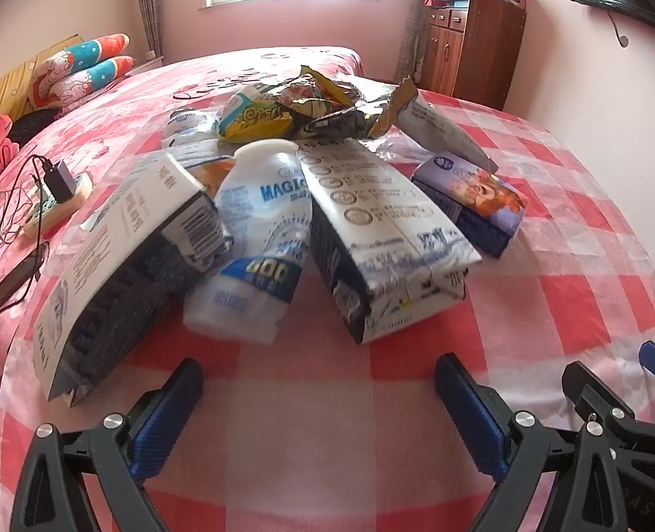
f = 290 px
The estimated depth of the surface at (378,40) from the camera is 180.6 cm.
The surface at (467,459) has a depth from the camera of 8.7 cm.
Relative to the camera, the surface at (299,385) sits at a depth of 10.8 cm.
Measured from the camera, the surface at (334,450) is 9.3 cm away.
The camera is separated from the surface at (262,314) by 10.5 cm.
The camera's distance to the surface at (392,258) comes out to 10.2 cm.
